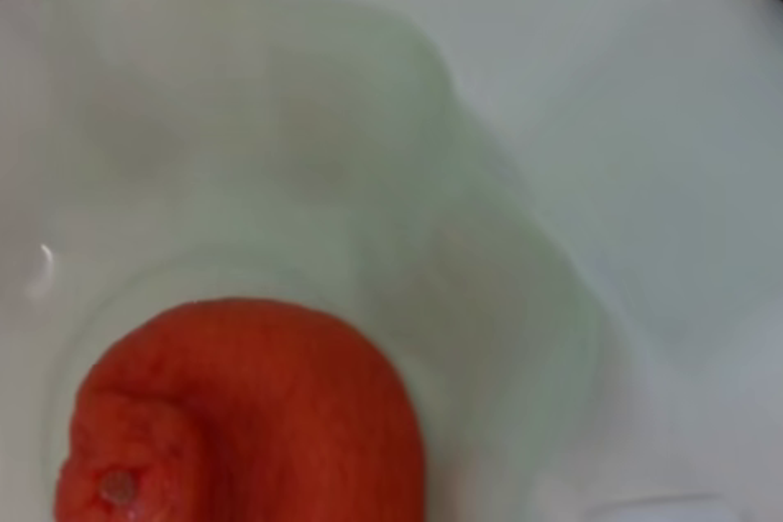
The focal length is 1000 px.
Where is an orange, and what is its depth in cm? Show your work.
Location: (230, 425)
Opposite edges: (74, 410), (414, 410)
Span in pixels = 414 - 74 = 340 px
True span: about 7.4 cm
Distance = focal length * true span / span in pixels = 1000 * 7.4 / 340 = 21.8 cm
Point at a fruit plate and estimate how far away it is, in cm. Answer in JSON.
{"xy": [311, 114], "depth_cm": 24.8}
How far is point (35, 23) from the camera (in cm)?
25.0
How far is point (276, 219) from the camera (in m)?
0.273
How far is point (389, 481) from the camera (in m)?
0.218
